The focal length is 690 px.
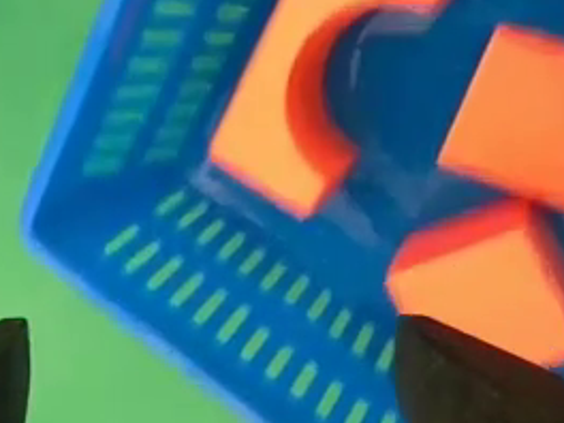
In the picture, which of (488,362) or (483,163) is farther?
(483,163)

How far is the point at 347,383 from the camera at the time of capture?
6.72 inches

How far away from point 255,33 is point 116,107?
0.152ft

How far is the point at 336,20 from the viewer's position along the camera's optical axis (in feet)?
0.51

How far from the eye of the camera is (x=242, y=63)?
18.9 centimetres

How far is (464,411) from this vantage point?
91 millimetres

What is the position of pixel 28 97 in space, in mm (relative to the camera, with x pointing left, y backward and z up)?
(83, -217, 38)

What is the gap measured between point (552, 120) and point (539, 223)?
0.082 feet

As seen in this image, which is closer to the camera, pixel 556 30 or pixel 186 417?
pixel 556 30

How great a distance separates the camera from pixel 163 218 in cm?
18.4

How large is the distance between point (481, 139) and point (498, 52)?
0.02 meters

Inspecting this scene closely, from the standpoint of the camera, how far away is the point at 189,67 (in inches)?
6.67

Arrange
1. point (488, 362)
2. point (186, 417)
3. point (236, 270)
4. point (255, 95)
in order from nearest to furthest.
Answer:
point (488, 362) < point (255, 95) < point (236, 270) < point (186, 417)

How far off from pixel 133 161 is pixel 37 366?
117mm

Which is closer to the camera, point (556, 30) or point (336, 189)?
point (556, 30)

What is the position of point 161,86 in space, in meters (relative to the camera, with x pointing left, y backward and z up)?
(0.029, -0.165, 0.030)

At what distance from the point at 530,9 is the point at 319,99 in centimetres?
4.9

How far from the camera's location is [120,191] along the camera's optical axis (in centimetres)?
18.0

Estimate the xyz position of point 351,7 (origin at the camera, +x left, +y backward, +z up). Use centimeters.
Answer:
(-1.3, -15.0, 4.2)

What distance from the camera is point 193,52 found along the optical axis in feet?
0.55

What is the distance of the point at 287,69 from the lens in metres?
0.15

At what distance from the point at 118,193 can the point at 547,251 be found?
10.2 centimetres

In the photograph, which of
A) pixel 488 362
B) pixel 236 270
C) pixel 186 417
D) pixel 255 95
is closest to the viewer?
pixel 488 362
